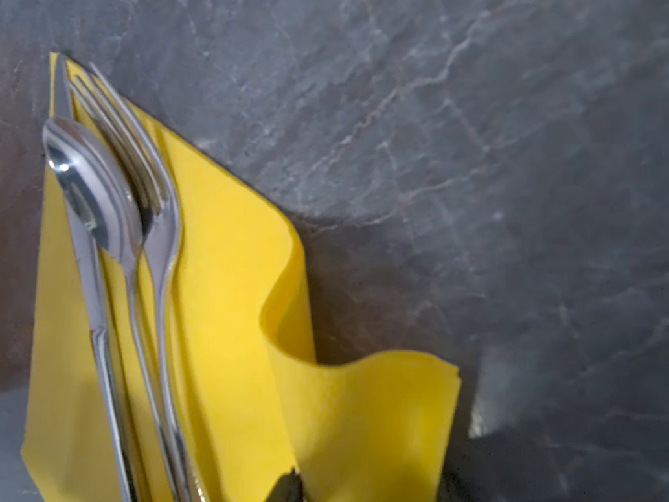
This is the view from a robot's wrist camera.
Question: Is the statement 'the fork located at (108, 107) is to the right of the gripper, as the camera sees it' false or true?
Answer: false

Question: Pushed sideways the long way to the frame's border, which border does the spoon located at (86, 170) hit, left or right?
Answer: right

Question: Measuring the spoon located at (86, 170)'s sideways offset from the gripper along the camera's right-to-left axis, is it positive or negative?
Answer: positive

